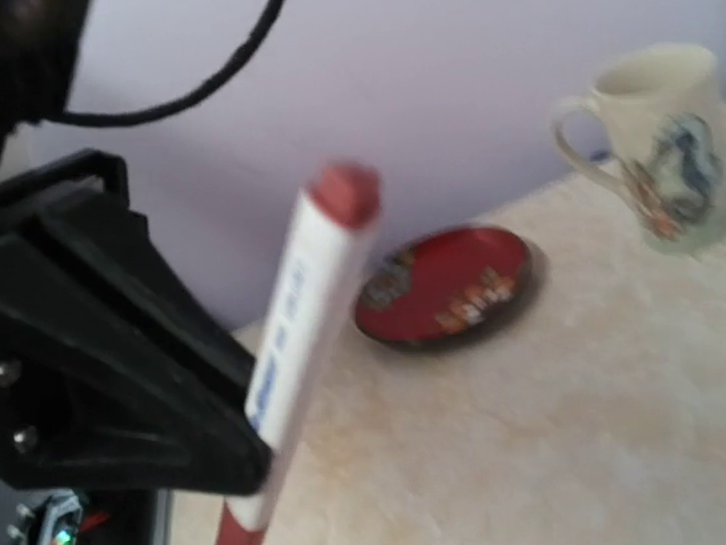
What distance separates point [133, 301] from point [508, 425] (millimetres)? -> 337
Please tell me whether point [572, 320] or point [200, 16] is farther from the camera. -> point [200, 16]
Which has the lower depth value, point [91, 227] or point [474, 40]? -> point [91, 227]
